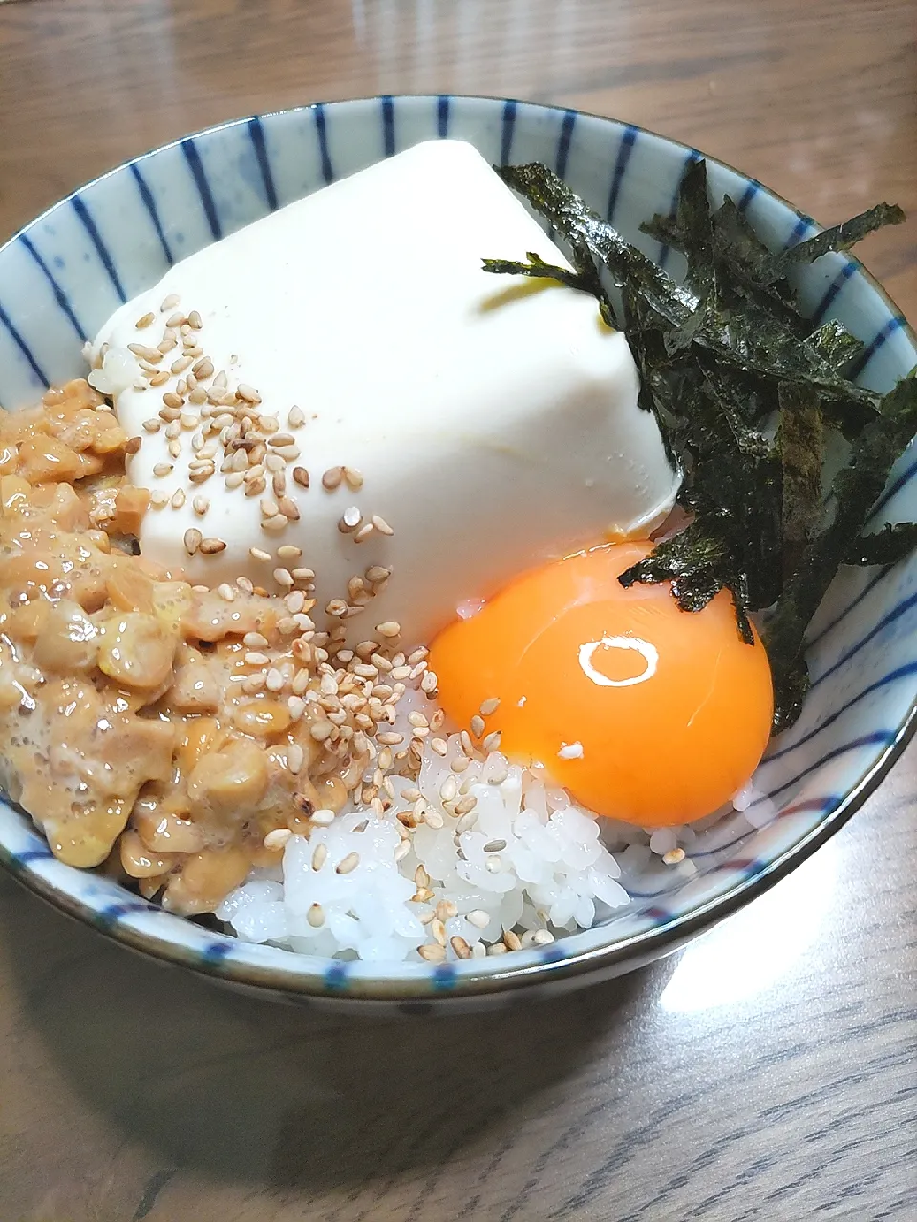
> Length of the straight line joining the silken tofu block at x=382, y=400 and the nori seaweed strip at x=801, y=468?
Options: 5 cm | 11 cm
5 cm
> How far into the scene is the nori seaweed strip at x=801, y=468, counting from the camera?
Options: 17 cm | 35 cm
17 cm
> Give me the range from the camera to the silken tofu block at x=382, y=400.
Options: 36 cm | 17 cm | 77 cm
17 cm
